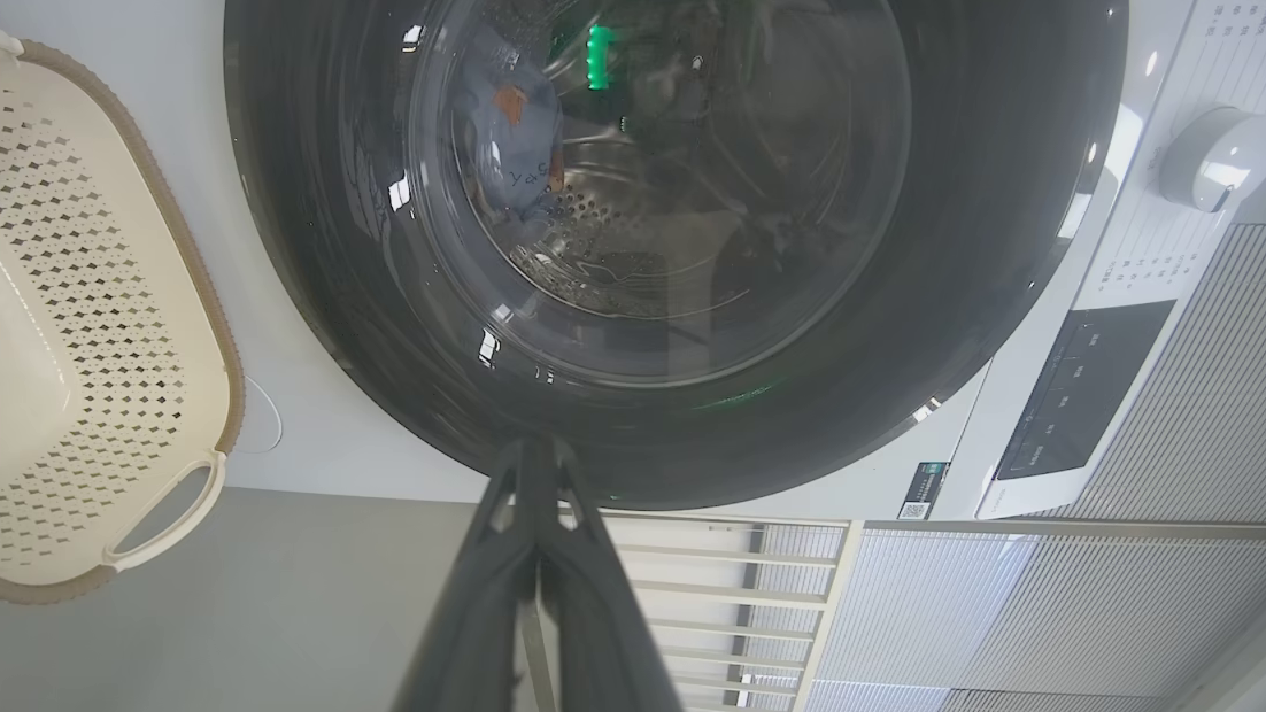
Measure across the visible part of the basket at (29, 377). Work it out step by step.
Physical size ≈ 30.2 cm
Edge pixels: (29, 41), (29, 602)
Size in the image = 602 − 41 = 561 px
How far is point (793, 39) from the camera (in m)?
0.29
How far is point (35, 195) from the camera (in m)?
0.36
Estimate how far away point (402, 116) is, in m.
0.33
